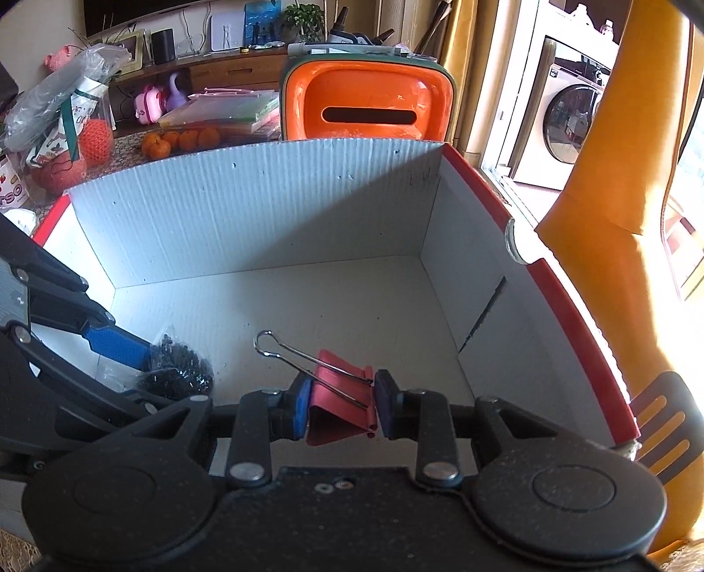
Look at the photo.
<question>From where the camera stands, is the red binder clip seen at (340, 396) or the spot at (324, 165) closer?
(a) the red binder clip seen at (340, 396)
(b) the spot at (324, 165)</question>
<answer>(a)</answer>
<question>Would you say the spot at (414, 502) or the orange bin seen at (369, 109) is farther from the camera?
(a) the spot at (414, 502)
(b) the orange bin seen at (369, 109)</question>
<answer>(b)</answer>
<question>The spot at (169, 58) — depth?
(a) 3748 mm
(b) 2166 mm
(c) 1251 mm</question>
<answer>(c)</answer>
<question>Say how much deeper the spot at (328, 298) sits than the spot at (521, 370).
(a) 428 mm
(b) 206 mm
(c) 100 mm</question>
<answer>(c)</answer>
<question>Find the distance between the orange bin seen at (369, 109) and the spot at (521, 370).
(a) 58 mm
(b) 99 mm
(c) 169 mm
(d) 289 mm</question>
<answer>(d)</answer>
<question>Do you think the spot at (617, 320) or the spot at (112, 302) is closer to the camera?
(a) the spot at (112, 302)
(b) the spot at (617, 320)</question>
<answer>(a)</answer>
<question>how far away is the red binder clip seen at (340, 396) from the spot at (169, 58)
(a) 1219 mm
(b) 3393 mm
(c) 731 mm
(d) 2034 mm</question>
<answer>(d)</answer>
<question>I'd like to know the distance between the spot at (112, 302) and the spot at (617, 320).
(a) 1206 mm
(b) 596 mm
(c) 2441 mm</question>
<answer>(b)</answer>
